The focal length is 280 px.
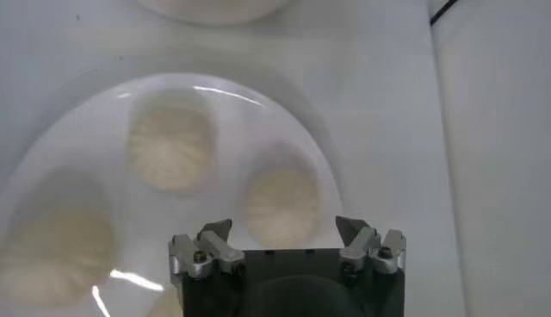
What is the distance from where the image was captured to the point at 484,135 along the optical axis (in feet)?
1.05

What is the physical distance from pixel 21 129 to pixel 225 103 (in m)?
0.20

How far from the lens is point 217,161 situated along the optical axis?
11.92 inches

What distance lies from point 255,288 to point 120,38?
305 mm

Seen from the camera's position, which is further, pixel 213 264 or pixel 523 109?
pixel 523 109

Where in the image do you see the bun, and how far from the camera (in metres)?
[283, 206], 0.310 metres

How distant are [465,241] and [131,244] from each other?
0.39m

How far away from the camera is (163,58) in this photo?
1.022 feet

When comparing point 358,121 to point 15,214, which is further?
point 358,121

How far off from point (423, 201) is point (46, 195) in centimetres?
40.5

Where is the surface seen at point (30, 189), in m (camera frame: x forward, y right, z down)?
(0.250, -0.220, 0.023)

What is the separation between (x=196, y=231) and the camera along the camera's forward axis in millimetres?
292

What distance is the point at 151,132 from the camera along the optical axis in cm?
28.6

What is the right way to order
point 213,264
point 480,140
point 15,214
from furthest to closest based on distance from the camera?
point 480,140 > point 15,214 > point 213,264

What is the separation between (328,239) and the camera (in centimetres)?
31.2

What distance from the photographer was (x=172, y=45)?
0.32 metres

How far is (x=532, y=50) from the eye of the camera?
270 millimetres

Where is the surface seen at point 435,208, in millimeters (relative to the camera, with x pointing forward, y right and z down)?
(355, 198, 57)
